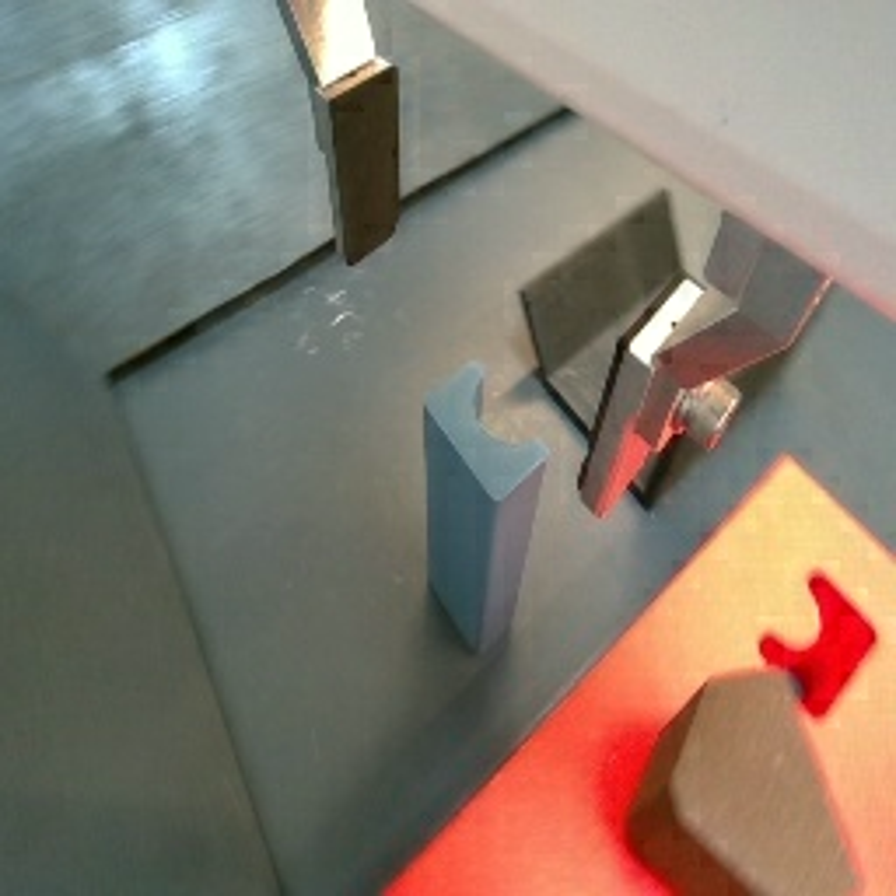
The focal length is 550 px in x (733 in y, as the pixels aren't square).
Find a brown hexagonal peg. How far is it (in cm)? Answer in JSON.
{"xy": [733, 799], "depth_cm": 12.9}
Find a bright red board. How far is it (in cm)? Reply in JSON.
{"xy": [551, 820], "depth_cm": 17.2}
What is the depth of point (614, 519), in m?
0.277
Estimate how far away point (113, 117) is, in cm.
30.4
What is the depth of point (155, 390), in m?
0.315
